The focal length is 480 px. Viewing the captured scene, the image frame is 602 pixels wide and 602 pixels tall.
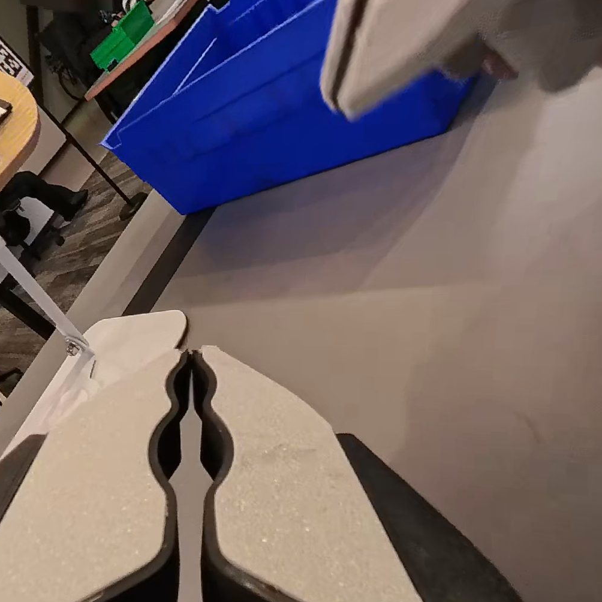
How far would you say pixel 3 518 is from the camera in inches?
2.44

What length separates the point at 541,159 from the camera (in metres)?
0.279

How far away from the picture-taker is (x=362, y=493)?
0.081m

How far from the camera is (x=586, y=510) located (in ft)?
0.512

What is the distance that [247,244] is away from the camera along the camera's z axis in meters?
0.386

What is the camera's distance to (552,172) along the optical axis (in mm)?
269

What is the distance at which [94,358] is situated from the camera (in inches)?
15.06

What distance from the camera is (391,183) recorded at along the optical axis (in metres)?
0.336
